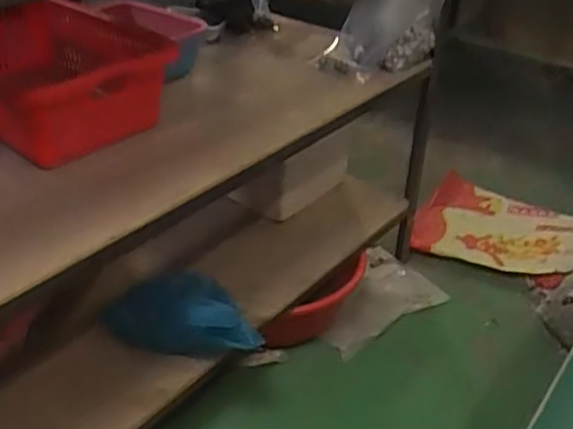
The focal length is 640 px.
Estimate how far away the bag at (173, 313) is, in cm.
119.6
